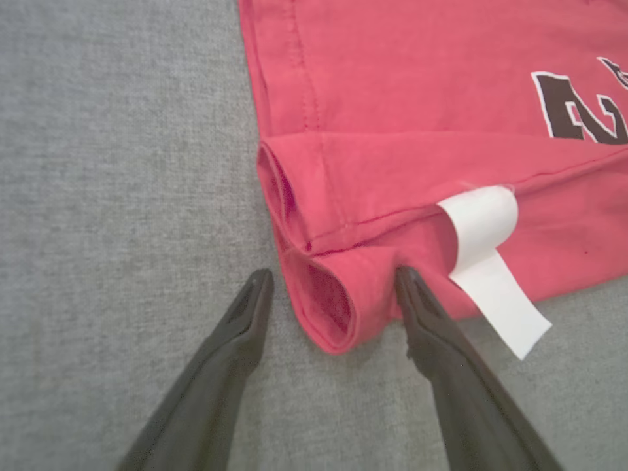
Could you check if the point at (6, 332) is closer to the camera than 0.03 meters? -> no
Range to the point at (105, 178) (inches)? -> 3.6 inches
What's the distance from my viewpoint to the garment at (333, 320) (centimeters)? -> 9.7 centimeters
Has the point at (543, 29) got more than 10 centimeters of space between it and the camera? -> yes
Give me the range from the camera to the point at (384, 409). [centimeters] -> 10.2 centimeters
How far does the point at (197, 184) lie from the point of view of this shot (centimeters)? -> 9.9 centimeters
